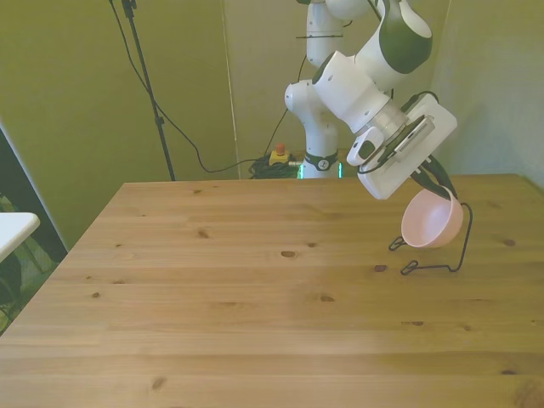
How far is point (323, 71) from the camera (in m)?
0.578
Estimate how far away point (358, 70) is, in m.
0.580
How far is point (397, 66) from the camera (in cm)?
57.5
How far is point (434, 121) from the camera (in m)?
0.601
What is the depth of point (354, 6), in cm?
69.8
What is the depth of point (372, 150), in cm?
58.9
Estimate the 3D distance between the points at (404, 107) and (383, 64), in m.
0.086
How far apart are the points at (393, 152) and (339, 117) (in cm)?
11.6
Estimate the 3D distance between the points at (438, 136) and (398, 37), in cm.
18.4
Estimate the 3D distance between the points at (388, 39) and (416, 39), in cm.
4.2
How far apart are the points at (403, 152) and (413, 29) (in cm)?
19.9
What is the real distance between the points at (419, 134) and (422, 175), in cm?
7.4
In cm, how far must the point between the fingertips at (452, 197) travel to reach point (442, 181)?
4.1
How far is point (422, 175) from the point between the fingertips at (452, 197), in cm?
7.7
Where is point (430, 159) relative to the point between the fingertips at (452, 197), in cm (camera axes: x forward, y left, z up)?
-1.7, 4.9, 6.9
